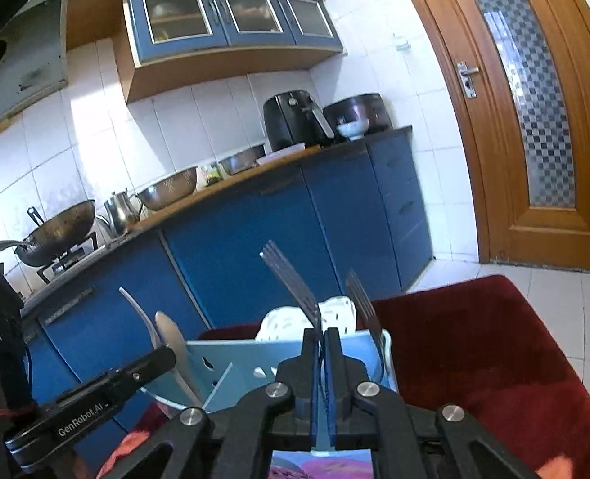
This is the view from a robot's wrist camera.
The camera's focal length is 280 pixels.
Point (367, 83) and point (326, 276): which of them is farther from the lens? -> Point (367, 83).
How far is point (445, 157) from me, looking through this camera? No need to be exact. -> 1201 millimetres.
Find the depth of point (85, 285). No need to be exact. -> 480 millimetres.
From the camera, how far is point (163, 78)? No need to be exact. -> 880 millimetres.
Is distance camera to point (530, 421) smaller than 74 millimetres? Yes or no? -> No.
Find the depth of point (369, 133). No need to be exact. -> 1169 millimetres.
